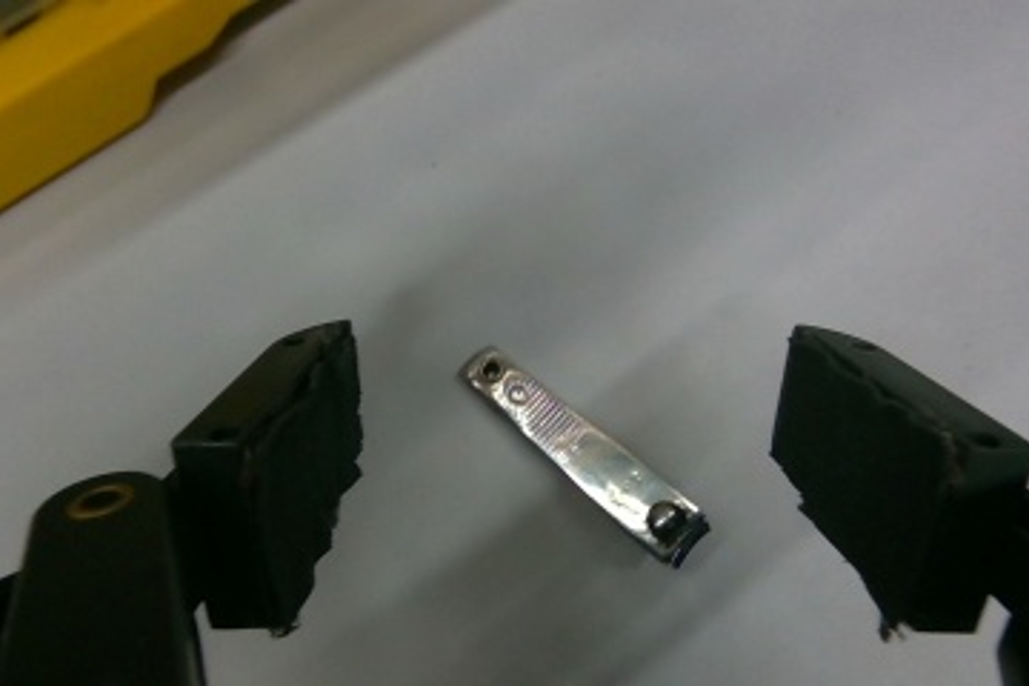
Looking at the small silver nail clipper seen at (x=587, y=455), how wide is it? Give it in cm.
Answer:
approx. 1.1 centimeters
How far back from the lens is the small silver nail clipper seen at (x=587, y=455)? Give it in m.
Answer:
approx. 0.128 meters
